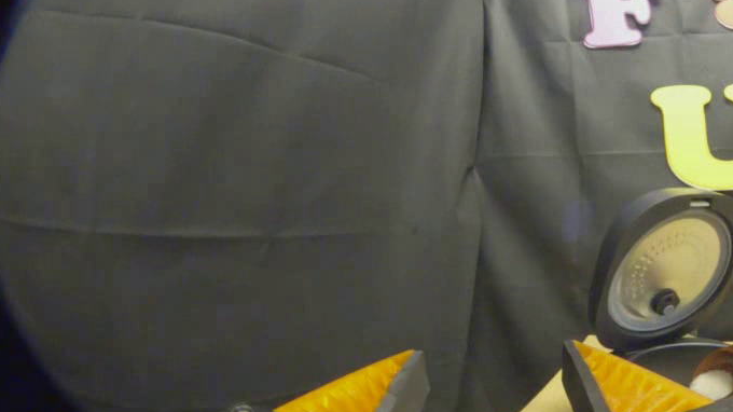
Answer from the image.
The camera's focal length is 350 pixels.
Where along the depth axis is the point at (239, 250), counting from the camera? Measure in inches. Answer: 24 in
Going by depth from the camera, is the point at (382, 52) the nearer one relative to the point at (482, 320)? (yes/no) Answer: Yes
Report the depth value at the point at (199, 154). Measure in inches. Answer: 22 in
